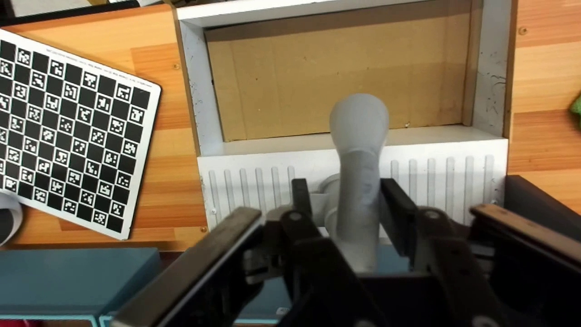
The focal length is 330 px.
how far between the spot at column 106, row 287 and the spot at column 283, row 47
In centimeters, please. 34 cm
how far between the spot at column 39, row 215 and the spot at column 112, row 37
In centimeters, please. 26 cm
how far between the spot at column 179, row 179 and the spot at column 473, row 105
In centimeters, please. 37 cm
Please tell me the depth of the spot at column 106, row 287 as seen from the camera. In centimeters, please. 32 cm
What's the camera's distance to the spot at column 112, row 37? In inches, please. 14 in
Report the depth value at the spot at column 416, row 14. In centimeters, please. 40 cm
